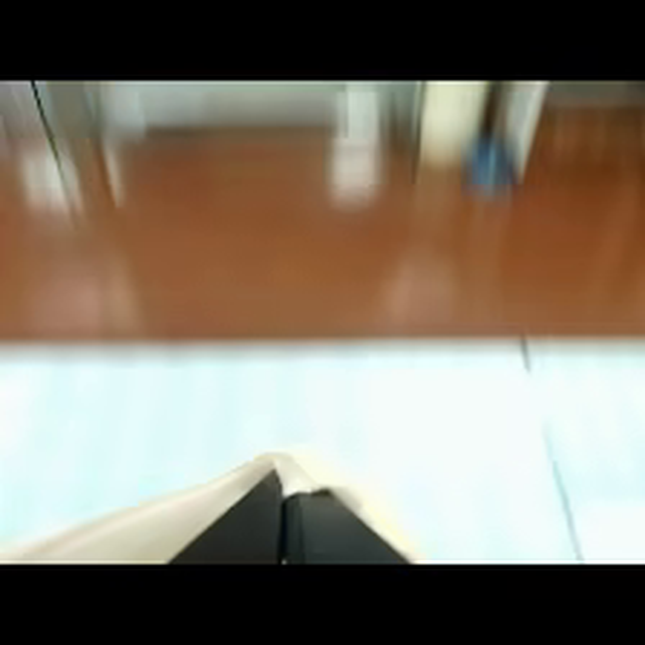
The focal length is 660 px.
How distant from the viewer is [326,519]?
6.09 inches

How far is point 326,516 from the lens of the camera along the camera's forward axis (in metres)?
0.16

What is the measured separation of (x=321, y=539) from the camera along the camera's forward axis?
144 millimetres
